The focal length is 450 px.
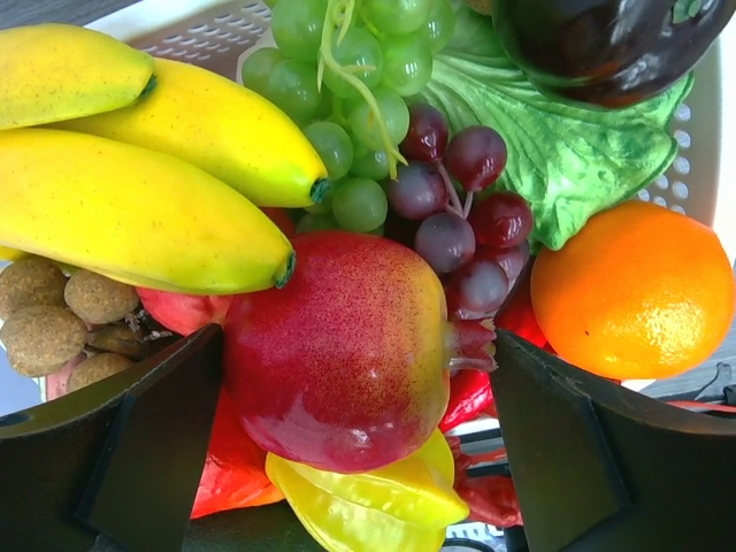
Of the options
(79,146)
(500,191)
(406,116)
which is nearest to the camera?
(79,146)

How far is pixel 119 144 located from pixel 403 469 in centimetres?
13.8

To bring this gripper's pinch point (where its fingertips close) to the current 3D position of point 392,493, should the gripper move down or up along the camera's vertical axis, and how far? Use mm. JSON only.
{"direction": "down", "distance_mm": 59}

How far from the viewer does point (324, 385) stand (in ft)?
0.380

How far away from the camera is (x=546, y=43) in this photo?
0.123 metres

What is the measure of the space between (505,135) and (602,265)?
0.061 metres

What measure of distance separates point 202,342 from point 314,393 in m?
0.036

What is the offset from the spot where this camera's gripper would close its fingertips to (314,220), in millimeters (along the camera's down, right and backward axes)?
(-39, -16, -12)

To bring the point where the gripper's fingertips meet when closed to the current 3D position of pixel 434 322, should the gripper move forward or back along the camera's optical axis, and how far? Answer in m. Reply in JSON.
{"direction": "back", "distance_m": 0.020}

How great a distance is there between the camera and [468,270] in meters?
0.157

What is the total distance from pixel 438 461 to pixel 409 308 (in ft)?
0.303

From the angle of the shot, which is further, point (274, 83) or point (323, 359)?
point (274, 83)

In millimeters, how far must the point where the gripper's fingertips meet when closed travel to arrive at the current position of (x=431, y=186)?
55

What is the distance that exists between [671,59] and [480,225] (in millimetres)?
71

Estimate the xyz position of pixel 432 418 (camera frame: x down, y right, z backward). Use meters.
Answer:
(0.040, 0.018, -0.129)

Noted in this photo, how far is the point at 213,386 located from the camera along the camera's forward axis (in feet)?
0.430

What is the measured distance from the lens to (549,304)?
7.35 inches

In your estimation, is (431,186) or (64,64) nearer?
(64,64)

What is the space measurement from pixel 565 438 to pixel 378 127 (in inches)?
3.69

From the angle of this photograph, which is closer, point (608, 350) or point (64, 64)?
point (64, 64)

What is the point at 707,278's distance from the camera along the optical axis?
0.162 meters

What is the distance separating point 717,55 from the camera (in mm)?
156

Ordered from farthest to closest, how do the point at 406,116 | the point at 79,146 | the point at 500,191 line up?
1. the point at 500,191
2. the point at 406,116
3. the point at 79,146

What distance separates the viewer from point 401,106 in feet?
0.441

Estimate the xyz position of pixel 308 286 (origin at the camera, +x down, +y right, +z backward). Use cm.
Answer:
(0.2, -1.6, -12.2)

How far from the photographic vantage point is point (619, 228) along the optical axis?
17.0cm

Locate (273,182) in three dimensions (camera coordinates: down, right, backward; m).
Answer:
(-0.026, -0.026, -0.121)
